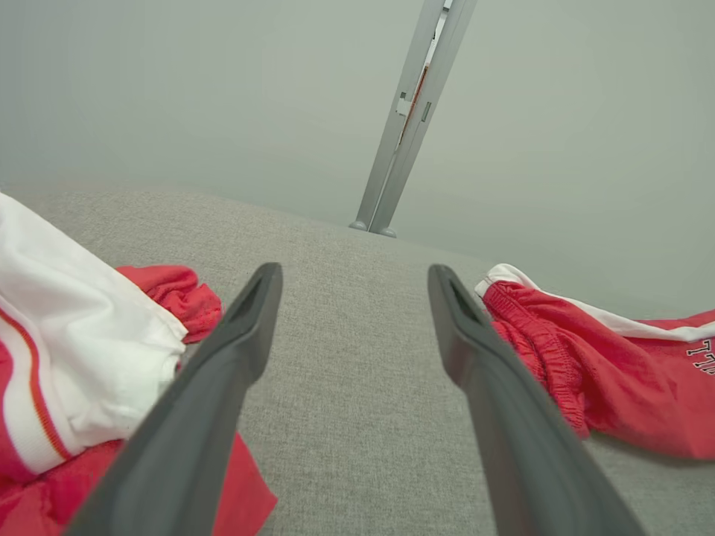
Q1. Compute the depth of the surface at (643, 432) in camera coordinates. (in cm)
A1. 25.4 cm.

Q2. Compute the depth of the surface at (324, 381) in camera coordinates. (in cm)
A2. 23.7 cm.

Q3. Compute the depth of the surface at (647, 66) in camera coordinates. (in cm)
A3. 62.7 cm.

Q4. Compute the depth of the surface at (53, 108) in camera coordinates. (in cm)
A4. 61.1 cm.

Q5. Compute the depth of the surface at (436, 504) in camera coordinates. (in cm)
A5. 19.7 cm.

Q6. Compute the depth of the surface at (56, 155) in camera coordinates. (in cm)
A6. 65.7 cm.

